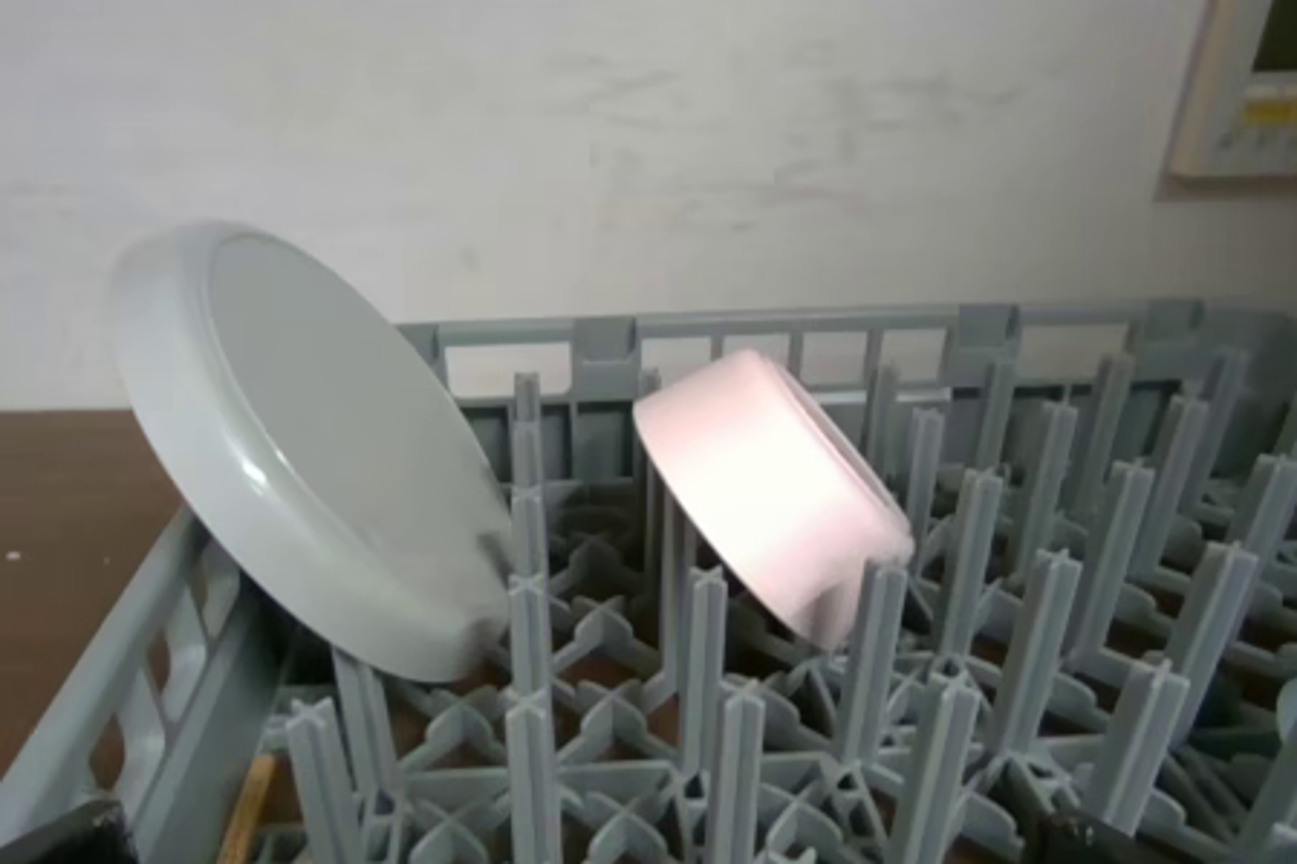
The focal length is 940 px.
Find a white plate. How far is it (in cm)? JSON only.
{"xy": [316, 446], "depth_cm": 27.9}
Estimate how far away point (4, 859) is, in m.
0.076
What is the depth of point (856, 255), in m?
0.586
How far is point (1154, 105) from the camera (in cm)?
54.2
